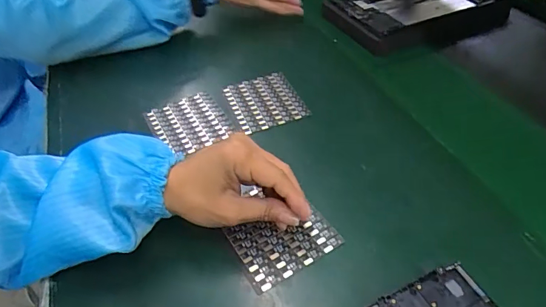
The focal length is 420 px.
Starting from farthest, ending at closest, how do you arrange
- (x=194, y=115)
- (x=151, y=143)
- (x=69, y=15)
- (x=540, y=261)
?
(x=69, y=15) > (x=194, y=115) > (x=151, y=143) > (x=540, y=261)

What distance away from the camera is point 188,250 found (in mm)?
356

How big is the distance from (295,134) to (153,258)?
0.640 ft

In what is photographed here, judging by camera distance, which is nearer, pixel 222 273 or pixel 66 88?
pixel 222 273

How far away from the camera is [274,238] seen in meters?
0.356

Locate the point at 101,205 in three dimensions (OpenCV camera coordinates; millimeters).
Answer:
(-135, 41, 330)

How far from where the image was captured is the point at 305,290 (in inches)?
12.72

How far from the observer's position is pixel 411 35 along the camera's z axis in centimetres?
56.7

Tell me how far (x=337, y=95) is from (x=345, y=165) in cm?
10.9

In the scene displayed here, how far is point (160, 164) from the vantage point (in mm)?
344

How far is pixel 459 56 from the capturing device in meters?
0.632

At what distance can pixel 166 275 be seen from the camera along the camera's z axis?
0.343 m

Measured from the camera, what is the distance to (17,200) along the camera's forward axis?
340 millimetres

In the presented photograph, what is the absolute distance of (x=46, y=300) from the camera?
338 mm

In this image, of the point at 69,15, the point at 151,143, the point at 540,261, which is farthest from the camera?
the point at 69,15

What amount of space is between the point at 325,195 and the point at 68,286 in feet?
0.768

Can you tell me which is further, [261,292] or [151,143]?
[151,143]

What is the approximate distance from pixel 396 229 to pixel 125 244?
0.224 meters

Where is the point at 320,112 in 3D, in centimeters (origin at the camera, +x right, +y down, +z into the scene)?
(5.5, -4.7, 47.8)

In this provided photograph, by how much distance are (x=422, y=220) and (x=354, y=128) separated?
0.427 ft

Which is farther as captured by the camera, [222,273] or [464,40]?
[464,40]

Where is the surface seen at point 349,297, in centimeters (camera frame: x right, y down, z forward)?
(5.8, 11.0, 31.9)

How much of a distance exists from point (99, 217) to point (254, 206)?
0.122 m
